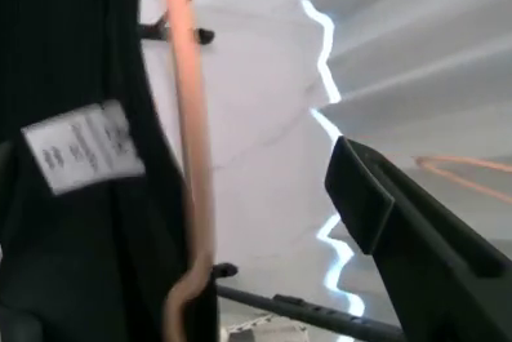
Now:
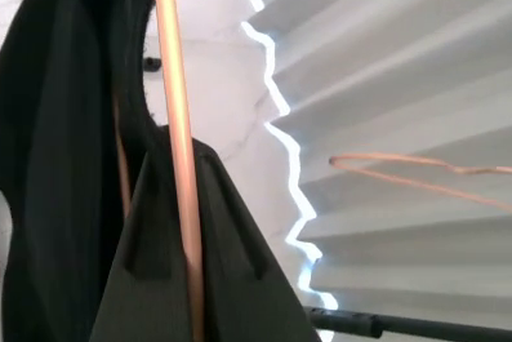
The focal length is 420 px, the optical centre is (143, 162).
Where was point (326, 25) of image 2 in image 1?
[397, 10]
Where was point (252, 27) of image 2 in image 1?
[312, 5]
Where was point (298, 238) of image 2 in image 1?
[330, 234]
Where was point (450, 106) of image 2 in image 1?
out of view
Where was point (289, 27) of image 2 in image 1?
[353, 9]
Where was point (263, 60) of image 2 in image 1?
[320, 41]
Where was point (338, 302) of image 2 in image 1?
[366, 304]
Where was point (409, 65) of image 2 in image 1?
[488, 63]
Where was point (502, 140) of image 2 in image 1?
out of view
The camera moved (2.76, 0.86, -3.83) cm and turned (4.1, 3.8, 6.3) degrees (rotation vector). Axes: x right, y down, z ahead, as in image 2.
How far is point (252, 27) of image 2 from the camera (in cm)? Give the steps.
In image 1: (312, 5)
Lens distortion: small
Corrected for the turn = (312, 5) rotated by (-4.1, -3.8, -6.3) degrees = (261, 26)
Shift in x = 261 - 252 = 9 px, too small to triangulate
Estimated depth: about 156.0 cm
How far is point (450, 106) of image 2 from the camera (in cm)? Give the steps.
In image 1: out of view, so can't triangulate
Estimated depth: about 99.4 cm
